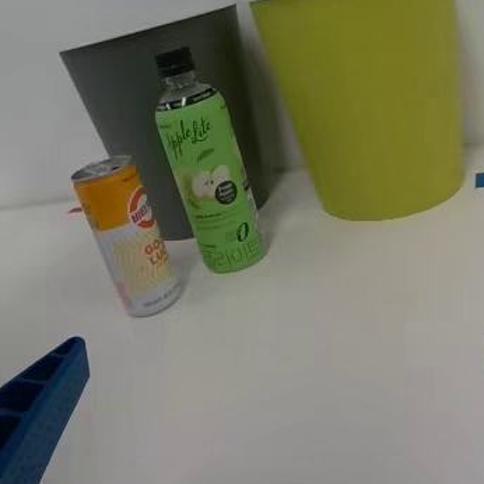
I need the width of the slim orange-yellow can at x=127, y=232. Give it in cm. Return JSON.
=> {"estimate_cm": 5.0}
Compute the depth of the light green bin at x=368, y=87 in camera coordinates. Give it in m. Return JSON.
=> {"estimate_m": 0.479}
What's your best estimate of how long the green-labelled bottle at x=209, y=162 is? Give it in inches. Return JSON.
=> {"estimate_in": 7.3}
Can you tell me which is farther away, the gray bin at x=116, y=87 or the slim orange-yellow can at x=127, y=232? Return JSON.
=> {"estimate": "gray bin"}
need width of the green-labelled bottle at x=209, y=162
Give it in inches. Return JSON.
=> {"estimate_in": 2.4}
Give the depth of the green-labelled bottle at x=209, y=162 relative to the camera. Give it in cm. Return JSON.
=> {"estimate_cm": 47.4}
